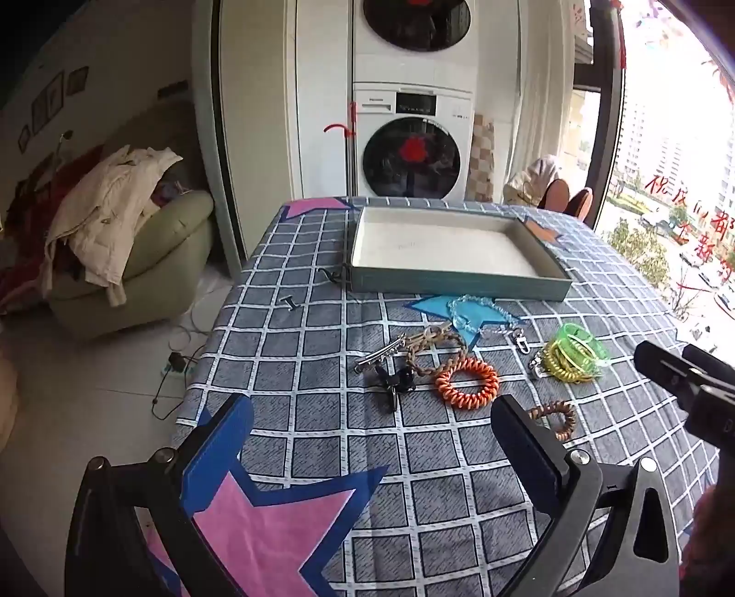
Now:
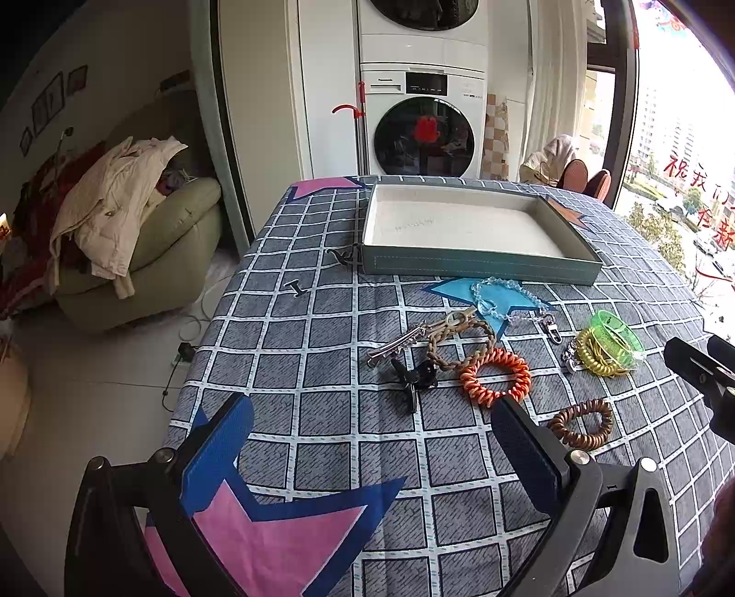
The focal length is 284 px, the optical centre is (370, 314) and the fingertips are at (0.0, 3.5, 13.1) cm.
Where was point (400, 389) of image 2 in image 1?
[382, 392]
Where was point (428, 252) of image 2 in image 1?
[410, 272]
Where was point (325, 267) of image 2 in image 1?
[316, 284]
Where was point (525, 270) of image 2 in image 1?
[498, 288]
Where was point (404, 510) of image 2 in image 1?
[387, 494]
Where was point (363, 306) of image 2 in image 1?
[351, 320]
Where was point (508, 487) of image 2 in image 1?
[478, 475]
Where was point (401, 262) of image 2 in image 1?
[385, 281]
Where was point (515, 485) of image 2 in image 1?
[484, 474]
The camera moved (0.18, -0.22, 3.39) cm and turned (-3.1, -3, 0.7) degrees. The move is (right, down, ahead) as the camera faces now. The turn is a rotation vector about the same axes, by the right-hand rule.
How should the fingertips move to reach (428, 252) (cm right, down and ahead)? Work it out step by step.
In image 1: (410, 272)
Lens distortion: small
Without the rotation = (410, 272) rotated by (3.1, 3, -0.7) degrees = (425, 255)
Parallax in x = 425 - 428 = -3 px, too small to triangulate
Depth by eye ≈ 26.9 cm
Right of the camera ≈ 5.6 cm
Down from the camera ≈ -6.0 cm
Offset = (right, down, depth) - fingertips = (5.6, -6.0, 26.9) - (0.0, 3.5, 13.1) = (5.6, -9.5, 13.8) cm
Between the fingers? no
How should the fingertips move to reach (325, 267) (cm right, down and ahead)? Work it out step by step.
In image 1: (316, 284)
Lens distortion: small
Without the rotation = (316, 284) rotated by (3.1, 3, -0.7) degrees = (330, 269)
Parallax in x = 330 - 325 = 5 px, too small to triangulate
Depth by eye ≈ 31.4 cm
Right of the camera = (x - centre x) × depth / focal length = (325 - 370) × 31.4 / 284 = -5.0 cm
Down from the camera = (y - centre y) × depth / focal length = (267 - 314) × 31.4 / 284 = -5.2 cm
Offset = (right, down, depth) - fingertips = (-5.0, -5.2, 31.4) - (0.0, 3.5, 13.1) = (-5.0, -8.7, 18.3) cm
Between the fingers? no
